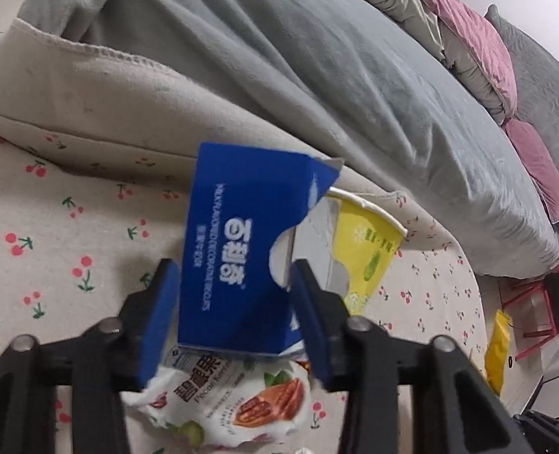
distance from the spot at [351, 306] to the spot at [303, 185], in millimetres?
85 millimetres
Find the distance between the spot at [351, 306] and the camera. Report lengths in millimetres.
171 millimetres
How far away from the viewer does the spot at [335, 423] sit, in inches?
6.8 inches
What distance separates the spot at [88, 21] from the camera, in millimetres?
88 millimetres
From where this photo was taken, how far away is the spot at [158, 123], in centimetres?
12.8 centimetres
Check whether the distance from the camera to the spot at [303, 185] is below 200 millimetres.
yes
